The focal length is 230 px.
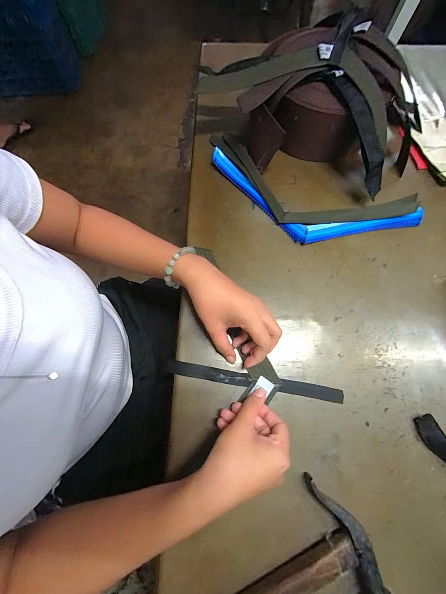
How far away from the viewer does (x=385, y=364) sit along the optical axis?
299mm

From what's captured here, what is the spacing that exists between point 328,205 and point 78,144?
1716mm

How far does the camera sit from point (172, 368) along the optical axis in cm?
29.8

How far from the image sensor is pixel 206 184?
38.4 cm

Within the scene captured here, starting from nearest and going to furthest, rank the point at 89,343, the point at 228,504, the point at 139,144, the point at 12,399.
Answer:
1. the point at 12,399
2. the point at 228,504
3. the point at 89,343
4. the point at 139,144

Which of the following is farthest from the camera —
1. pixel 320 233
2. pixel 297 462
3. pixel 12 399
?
pixel 320 233

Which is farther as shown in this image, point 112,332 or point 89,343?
point 112,332

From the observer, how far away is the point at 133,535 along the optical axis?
0.649ft

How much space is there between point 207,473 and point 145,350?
0.25 metres

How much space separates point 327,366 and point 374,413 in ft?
0.24

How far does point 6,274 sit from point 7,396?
90mm

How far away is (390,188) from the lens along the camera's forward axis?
0.38 m

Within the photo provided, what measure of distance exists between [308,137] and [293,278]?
0.759ft

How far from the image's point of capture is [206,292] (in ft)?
0.85

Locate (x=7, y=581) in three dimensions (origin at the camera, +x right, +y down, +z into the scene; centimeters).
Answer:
(-17.7, 23.4, 18.9)

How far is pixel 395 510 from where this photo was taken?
25.3cm

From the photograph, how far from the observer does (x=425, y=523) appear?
0.821 ft

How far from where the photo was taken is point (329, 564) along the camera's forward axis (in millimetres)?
224

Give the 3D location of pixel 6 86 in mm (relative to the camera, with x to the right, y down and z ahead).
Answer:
(-1340, -1308, 1423)

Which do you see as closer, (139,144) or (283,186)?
(283,186)

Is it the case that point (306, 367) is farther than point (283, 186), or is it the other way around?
point (283, 186)

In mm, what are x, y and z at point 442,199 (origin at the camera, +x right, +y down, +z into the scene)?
(357, -159, 373)

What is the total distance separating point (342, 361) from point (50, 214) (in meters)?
0.40
